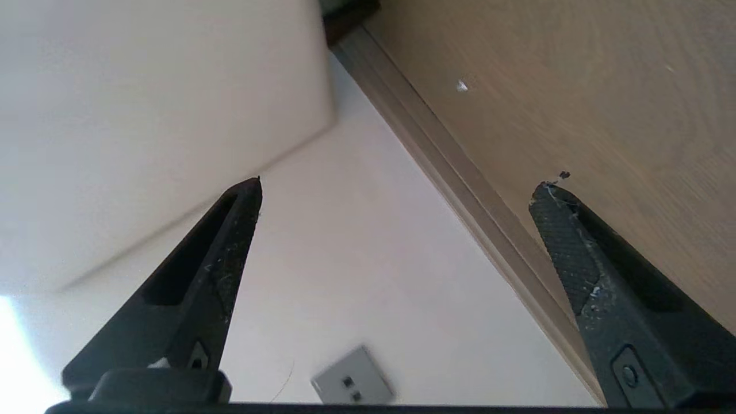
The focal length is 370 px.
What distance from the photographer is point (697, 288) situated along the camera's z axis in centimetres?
37.5

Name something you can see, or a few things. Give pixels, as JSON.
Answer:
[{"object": "grey wall socket", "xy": [353, 376]}, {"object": "wooden skirting board", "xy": [460, 173]}, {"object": "pale wall", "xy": [345, 287]}]
